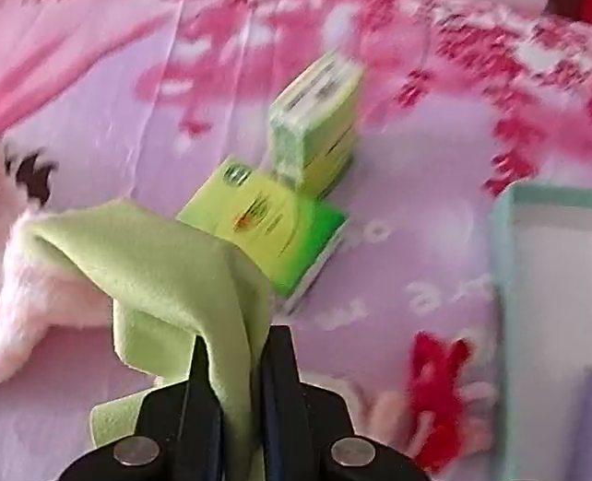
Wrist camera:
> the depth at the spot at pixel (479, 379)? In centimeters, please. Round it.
22 cm.
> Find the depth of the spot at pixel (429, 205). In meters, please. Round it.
0.27 m.
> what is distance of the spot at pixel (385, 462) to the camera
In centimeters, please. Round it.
8 cm.
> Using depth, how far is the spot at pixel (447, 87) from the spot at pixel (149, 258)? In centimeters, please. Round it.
26 cm.
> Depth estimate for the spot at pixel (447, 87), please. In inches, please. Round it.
12 in.
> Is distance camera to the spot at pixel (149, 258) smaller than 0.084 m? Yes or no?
No.
